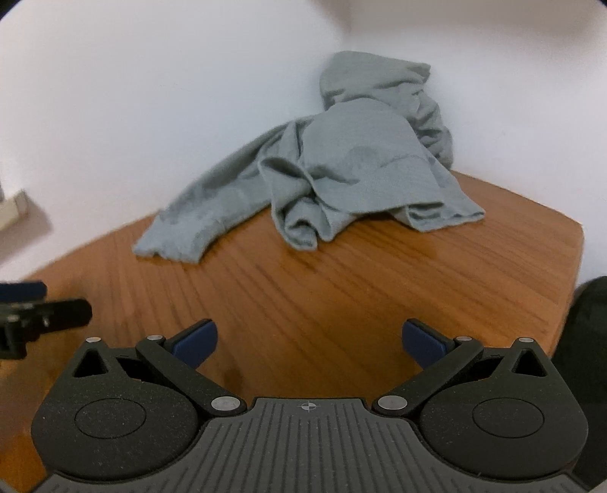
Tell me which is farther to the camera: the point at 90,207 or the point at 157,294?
the point at 90,207

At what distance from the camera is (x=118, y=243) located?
28.3 centimetres

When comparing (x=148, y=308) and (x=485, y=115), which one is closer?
(x=148, y=308)

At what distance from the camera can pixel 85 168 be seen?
0.269m

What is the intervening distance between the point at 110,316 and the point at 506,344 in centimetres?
28.7

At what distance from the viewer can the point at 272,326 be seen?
6.89 inches

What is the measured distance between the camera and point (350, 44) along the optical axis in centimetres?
38.2

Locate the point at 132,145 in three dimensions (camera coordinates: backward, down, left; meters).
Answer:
(-0.294, -0.139, 0.225)

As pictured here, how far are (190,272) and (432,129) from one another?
31.8 cm

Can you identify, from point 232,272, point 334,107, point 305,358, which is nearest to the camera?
point 305,358

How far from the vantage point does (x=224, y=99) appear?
334 millimetres

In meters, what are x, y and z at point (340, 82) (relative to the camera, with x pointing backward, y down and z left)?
(-0.347, -0.241, -0.047)

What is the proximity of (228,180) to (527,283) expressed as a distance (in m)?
0.356

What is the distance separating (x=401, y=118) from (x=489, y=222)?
5.89 inches

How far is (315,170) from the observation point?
284mm

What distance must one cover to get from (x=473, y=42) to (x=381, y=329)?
1.171 feet

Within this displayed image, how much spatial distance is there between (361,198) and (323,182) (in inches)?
1.76

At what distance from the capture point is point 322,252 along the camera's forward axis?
23.2 cm

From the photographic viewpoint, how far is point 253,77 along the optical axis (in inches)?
13.37

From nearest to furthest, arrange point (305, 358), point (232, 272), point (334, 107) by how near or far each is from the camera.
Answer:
point (305, 358), point (232, 272), point (334, 107)

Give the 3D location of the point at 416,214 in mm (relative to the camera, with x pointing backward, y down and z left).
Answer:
(-237, -35, -96)

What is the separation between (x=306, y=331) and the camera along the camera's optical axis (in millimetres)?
169
